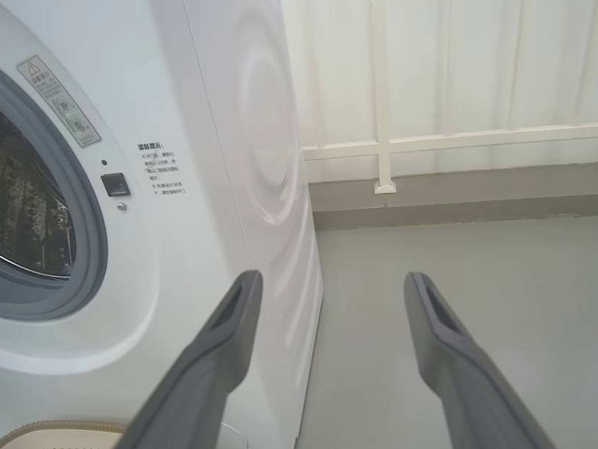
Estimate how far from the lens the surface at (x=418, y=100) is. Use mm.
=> approximately 1161mm
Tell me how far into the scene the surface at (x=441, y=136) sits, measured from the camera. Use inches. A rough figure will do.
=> approximately 46in
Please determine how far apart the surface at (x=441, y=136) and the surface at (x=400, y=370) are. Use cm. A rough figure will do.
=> approximately 80cm
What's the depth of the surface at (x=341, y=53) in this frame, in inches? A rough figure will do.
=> approximately 45in
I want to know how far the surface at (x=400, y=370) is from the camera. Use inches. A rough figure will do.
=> approximately 26in
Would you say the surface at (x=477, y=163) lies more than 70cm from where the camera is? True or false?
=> true
